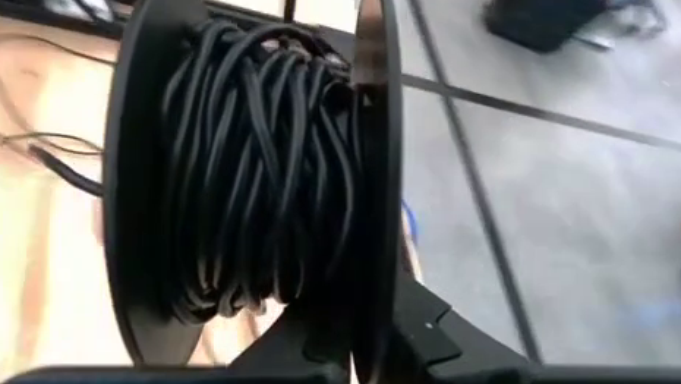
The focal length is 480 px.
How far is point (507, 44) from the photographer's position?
2552 millimetres

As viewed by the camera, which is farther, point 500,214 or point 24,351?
point 500,214

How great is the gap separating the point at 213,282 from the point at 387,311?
37 millimetres

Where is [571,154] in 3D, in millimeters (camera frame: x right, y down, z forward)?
(1098, -179, 2322)

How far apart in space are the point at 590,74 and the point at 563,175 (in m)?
0.993

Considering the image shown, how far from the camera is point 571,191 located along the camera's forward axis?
2.176 meters

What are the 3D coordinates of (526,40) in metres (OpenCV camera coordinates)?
(1.002, -0.822, 2.615)

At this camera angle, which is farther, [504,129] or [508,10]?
[508,10]

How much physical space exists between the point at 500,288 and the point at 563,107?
4.157 ft

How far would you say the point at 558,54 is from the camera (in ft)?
9.084

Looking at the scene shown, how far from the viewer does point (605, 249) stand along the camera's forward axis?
2.095 metres

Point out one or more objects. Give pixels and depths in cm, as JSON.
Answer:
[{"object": "wound spool", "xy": [257, 170], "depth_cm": 8.6}]

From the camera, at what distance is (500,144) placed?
208.8 cm

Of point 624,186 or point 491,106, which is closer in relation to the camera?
point 491,106

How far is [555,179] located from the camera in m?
2.158

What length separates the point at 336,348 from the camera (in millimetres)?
62

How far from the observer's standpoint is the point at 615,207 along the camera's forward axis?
2.293 metres

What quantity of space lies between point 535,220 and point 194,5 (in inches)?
79.81
